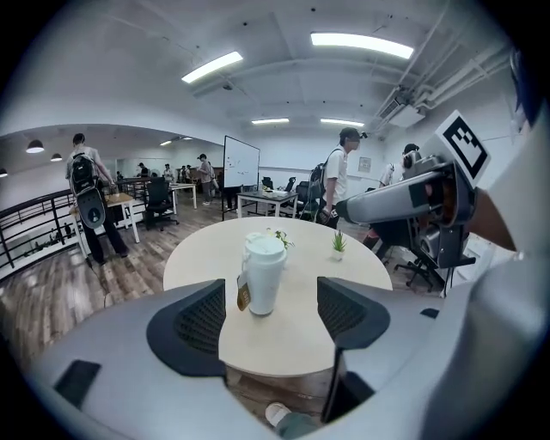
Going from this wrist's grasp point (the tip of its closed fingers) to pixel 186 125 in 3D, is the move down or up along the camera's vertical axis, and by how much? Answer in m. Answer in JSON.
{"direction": "up", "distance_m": 2.509}

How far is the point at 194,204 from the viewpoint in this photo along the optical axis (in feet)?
11.576

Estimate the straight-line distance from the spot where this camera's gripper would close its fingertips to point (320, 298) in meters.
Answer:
0.039

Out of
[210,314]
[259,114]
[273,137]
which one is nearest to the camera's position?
[210,314]

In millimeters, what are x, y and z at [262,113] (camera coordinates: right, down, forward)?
(-392, -3631, 3840)

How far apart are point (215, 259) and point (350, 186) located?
5239 mm

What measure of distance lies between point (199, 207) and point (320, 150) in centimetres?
458.5

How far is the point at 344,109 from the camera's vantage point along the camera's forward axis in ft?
9.719

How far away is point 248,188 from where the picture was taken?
2821mm

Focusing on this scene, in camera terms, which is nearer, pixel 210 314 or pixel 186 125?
pixel 210 314

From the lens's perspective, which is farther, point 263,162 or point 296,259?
point 263,162

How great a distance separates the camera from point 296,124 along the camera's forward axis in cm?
412.0

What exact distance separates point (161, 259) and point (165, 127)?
2.996 metres

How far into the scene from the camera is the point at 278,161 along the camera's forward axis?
488.6 centimetres

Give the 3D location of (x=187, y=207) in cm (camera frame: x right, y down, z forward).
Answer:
(-263.2, -28.6, 354.1)

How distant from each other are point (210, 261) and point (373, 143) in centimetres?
592.8

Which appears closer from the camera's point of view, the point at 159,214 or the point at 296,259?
the point at 296,259

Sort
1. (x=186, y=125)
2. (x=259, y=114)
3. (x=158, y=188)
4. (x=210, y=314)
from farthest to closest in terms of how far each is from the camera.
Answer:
1. (x=259, y=114)
2. (x=186, y=125)
3. (x=158, y=188)
4. (x=210, y=314)

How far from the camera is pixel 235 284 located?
0.364m

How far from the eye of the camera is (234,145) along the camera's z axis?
6.797 ft

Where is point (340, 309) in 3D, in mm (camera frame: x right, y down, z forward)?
(38, 54, 60)

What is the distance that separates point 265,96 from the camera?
9.701ft

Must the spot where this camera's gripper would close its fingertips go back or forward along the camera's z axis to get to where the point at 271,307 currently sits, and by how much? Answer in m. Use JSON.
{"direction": "forward", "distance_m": 0.150}

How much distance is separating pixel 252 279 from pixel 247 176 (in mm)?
2653

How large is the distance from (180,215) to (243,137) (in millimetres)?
4166

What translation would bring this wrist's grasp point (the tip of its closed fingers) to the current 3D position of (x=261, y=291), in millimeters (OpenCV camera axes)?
(-31, 91, 117)

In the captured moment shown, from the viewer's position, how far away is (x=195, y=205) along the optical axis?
354.5cm
